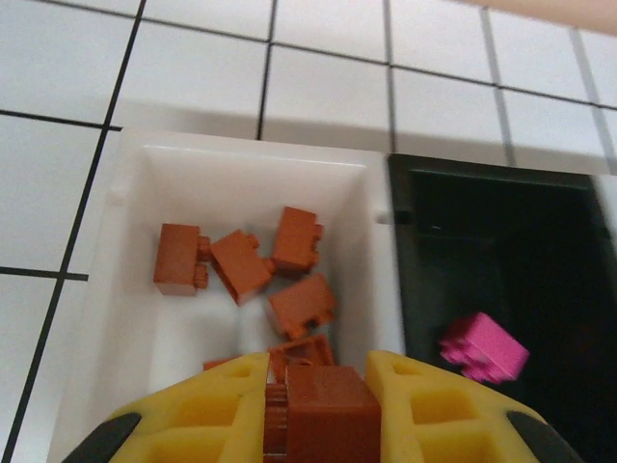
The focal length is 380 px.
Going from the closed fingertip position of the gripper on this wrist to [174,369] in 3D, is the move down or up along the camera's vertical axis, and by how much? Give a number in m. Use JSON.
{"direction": "down", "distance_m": 0.038}

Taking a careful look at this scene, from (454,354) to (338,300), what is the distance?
0.248 feet

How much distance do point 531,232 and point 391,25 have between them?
0.220 meters

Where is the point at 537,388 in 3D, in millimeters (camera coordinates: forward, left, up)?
(213, -130, -87)

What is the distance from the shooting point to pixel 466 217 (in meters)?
0.225

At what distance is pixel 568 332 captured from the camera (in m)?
0.197

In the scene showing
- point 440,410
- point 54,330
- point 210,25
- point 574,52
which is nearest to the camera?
point 440,410

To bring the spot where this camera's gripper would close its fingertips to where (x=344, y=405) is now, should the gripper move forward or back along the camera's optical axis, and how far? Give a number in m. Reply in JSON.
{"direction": "back", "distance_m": 0.028}

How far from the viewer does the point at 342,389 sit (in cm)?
7.2

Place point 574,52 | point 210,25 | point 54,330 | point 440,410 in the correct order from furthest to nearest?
point 574,52, point 210,25, point 54,330, point 440,410

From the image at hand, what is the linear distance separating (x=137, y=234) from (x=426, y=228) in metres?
0.166

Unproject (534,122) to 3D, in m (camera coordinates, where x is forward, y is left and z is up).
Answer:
(0.322, -0.194, 0.094)

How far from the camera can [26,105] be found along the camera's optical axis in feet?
0.796

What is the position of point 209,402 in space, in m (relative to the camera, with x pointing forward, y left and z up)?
(0.068, 0.017, -0.030)

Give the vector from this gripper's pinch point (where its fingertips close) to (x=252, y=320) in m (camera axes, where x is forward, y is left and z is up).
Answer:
(0.125, 0.033, -0.016)

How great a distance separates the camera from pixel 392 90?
30.6 cm

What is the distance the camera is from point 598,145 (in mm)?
328

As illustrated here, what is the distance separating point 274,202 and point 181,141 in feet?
0.195

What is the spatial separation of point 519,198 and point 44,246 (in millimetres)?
265

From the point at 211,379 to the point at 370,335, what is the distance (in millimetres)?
93

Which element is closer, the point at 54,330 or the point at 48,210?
the point at 54,330

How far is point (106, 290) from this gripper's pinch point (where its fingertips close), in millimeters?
92

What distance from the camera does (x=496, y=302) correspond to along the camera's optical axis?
0.816 ft

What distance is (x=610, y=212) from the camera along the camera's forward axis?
0.196 metres

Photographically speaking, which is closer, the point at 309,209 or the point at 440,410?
the point at 440,410

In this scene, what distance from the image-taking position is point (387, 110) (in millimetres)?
297

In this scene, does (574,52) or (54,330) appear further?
(574,52)
